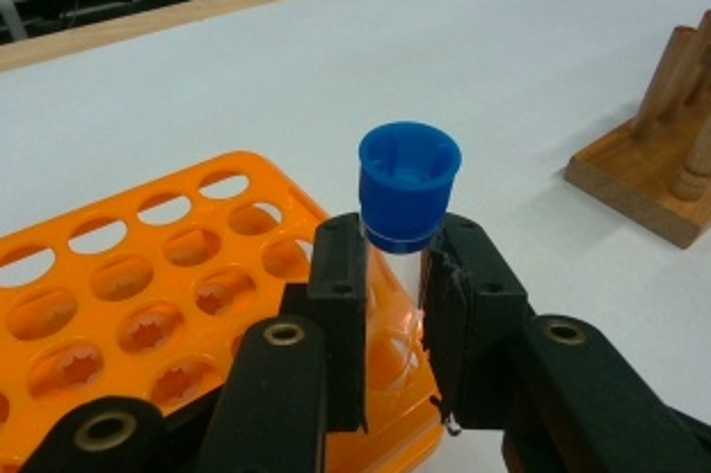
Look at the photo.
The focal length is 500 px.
Question: How wide is the blue cap, so I know how far to open the claw (centimetres)? Leave out the unit.
Answer: 1.3

Question: Tell me the actual length of the blue cap. [centimetres] Leave out the unit.
Answer: 1.9

